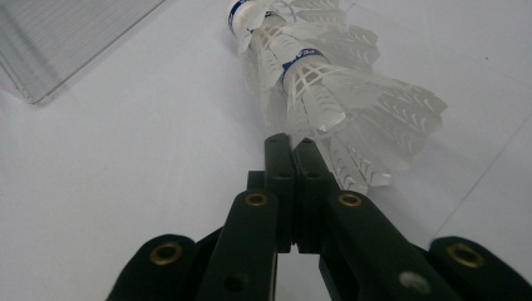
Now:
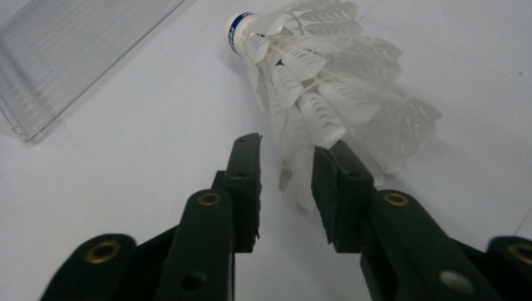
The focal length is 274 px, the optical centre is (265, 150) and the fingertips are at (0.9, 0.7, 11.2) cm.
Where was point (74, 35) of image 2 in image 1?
[81, 8]
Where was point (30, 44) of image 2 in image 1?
[37, 14]
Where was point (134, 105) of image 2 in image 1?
[139, 75]
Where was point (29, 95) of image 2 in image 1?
[35, 62]
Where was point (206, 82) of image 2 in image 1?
[207, 57]
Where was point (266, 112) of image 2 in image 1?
[256, 92]
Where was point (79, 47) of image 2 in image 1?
[86, 18]
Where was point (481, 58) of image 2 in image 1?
[456, 45]
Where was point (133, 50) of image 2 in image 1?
[139, 24]
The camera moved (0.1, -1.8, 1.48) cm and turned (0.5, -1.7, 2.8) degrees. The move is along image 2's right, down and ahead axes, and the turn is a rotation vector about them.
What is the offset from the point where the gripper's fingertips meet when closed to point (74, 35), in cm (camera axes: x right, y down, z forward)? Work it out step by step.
In image 1: (81, 8)
Lens distortion: small
Without the rotation = (81, 8) rotated by (-0.5, 1.7, -2.8) degrees = (87, 22)
Disparity in x = 87 - 74 = 13 px
Pixels from centre = 87 - 265 = -178 px
Depth = (focal length * move right - pixels from centre * move ahead) / disparity = (274 * 0.1 - (-178) * 1.48) / 13 = (27.4 - (-263.44)) / 13 = 290.84 / 13 = 22.4 cm
Right of the camera ≈ -15.8 cm
Down from the camera ≈ -9.5 cm
From the fingertips = (right, down, depth) - fingertips = (-15.8, -9.5, 22.4) - (0.9, 0.7, 11.2) = (-16.7, -10.2, 11.2) cm
Between the fingers? no
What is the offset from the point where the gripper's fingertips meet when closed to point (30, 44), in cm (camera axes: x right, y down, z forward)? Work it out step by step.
In image 1: (37, 14)
Lens distortion: small
Without the rotation = (37, 14) rotated by (-0.5, 1.7, -2.8) degrees = (45, 31)
Disparity in x = 45 - 30 = 15 px
Pixels from centre = 45 - 265 = -220 px
Depth = (focal length * move right - pixels from centre * move ahead) / disparity = (274 * 0.1 - (-220) * 1.48) / 15 = (27.4 - (-325.6)) / 15 = 353 / 15 = 23.5 cm
Right of the camera ≈ -20.4 cm
Down from the camera ≈ -9.2 cm
From the fingertips = (right, down, depth) - fingertips = (-20.4, -9.2, 23.5) - (0.9, 0.7, 11.2) = (-21.3, -9.9, 12.3) cm
Between the fingers? no
